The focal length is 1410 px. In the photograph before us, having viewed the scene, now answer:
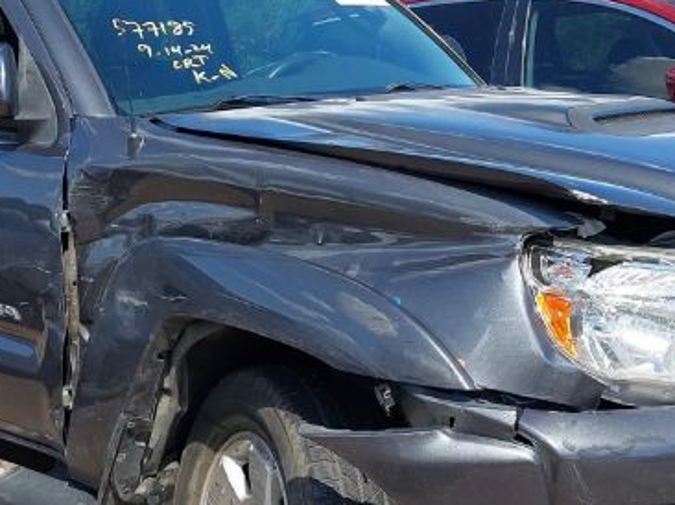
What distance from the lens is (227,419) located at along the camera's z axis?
129 inches

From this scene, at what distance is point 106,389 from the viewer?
3.41 m

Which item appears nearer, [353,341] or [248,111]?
[353,341]

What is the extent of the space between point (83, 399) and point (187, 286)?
531 mm

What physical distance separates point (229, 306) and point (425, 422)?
54 centimetres

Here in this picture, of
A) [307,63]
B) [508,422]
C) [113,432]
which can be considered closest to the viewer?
[508,422]

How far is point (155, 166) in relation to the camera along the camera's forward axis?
3356 millimetres

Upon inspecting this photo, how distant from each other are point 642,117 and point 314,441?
135 centimetres

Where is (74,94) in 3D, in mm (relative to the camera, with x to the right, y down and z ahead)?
(-678, -407, 3621)

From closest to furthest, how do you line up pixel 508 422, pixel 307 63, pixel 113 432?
pixel 508 422 → pixel 113 432 → pixel 307 63

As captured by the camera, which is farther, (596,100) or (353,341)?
(596,100)

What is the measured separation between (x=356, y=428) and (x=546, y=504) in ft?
1.71

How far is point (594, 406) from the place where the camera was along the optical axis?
273 centimetres

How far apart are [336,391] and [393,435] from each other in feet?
1.18

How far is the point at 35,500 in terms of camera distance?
3670mm

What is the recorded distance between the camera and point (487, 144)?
312 cm

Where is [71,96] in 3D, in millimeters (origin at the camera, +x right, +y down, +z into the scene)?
(-688, -403, 3624)

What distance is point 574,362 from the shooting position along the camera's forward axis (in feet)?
8.98

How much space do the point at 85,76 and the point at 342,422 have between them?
1233 millimetres

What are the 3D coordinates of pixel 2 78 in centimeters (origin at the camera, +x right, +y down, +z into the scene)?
(-84, -44, 351)

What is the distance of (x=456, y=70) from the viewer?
4.62 meters

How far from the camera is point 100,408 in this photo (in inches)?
135

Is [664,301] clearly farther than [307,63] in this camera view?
No
